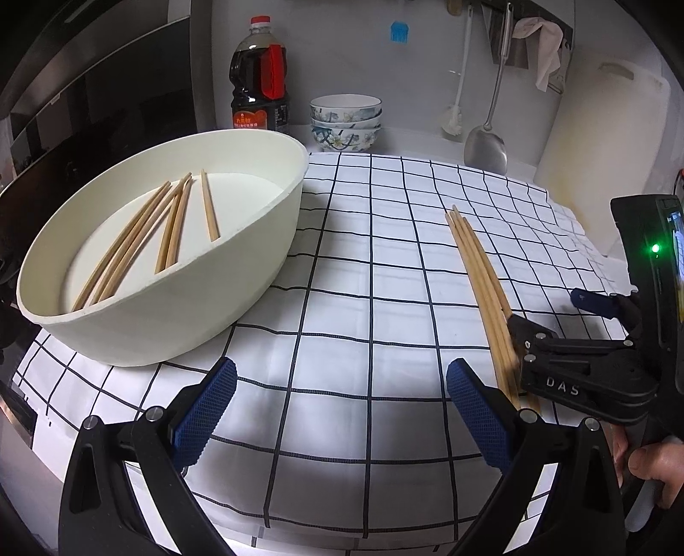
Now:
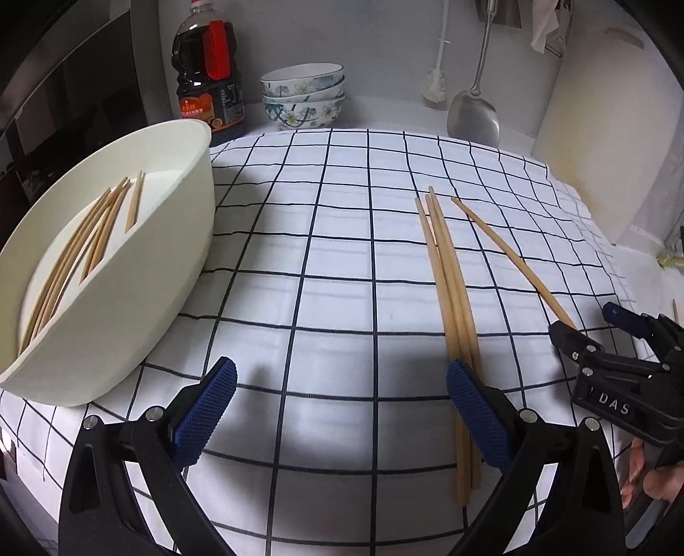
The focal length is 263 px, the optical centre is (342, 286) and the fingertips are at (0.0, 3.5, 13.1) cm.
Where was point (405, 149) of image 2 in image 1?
[433, 175]
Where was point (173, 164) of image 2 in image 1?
[249, 168]
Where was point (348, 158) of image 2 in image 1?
[388, 180]
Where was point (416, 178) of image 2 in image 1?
[443, 199]
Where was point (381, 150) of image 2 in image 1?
[413, 175]
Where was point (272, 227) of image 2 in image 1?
[338, 227]
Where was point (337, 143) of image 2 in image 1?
[377, 167]
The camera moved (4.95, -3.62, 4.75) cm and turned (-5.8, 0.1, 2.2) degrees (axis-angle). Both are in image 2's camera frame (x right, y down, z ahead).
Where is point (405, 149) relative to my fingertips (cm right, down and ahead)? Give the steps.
In image 1: (433, 175)
Lens distortion: too large to triangulate
Estimated depth: about 28.5 cm
Right of the camera: about 7.8 cm
Down from the camera: about -16.7 cm
Offset = (right, down, depth) - fingertips = (7.8, -16.7, 28.5) - (0.0, 3.5, 13.1) = (7.8, -20.2, 15.4) cm
If I closed now, would that point be between the fingertips? no
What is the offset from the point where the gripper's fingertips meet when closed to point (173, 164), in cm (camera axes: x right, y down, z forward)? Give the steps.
In image 1: (249, 168)
Lens distortion: too large to triangulate
Estimated depth: about 21.3 cm
Right of the camera: about -17.9 cm
Down from the camera: about -12.9 cm
Offset = (right, down, depth) - fingertips = (-17.9, -12.9, 21.3) - (0.0, 3.5, 13.1) = (-17.9, -16.4, 8.2) cm
If I closed now, would that point be between the fingertips? no
